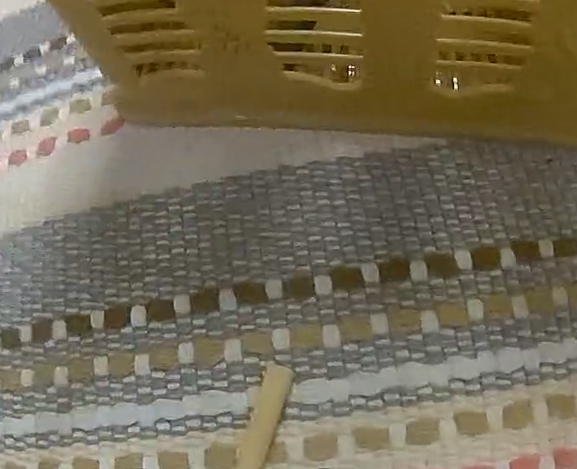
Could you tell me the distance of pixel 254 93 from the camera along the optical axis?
15.4 centimetres

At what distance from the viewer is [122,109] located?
17.2cm

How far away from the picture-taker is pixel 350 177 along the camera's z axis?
15.8 centimetres

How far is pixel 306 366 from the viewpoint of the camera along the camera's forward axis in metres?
0.136

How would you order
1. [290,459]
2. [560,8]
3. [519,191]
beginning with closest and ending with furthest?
[560,8]
[290,459]
[519,191]

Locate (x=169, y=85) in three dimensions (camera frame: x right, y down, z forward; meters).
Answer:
(-0.035, -0.047, 0.156)

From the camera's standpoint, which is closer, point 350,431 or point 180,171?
point 350,431

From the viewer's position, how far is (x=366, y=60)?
0.136 metres

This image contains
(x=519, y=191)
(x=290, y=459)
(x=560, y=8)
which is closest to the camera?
(x=560, y=8)

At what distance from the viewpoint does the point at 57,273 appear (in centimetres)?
15.7

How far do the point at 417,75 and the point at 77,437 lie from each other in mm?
139

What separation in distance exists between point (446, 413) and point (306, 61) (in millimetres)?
99

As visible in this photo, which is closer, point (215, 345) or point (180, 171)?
point (215, 345)

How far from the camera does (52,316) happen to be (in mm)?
151

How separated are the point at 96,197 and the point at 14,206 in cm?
3.4

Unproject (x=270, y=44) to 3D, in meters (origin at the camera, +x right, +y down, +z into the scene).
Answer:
(-0.004, -0.051, 0.135)

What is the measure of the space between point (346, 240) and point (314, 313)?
0.023m

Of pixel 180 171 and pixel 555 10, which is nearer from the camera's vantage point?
pixel 555 10

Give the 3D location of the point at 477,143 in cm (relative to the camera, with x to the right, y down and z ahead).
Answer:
(5.9, -3.1, 15.8)

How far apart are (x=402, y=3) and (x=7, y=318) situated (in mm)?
148

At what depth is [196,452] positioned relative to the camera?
129 millimetres

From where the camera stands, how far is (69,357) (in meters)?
0.145

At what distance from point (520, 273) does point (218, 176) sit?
94 mm
